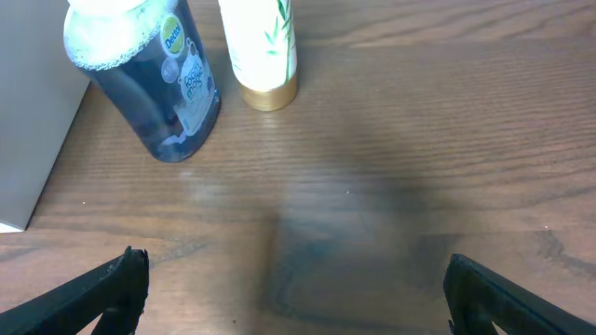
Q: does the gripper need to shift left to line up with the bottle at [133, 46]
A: yes
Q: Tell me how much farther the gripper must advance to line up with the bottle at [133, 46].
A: 90 mm
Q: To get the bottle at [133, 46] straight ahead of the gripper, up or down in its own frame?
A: up
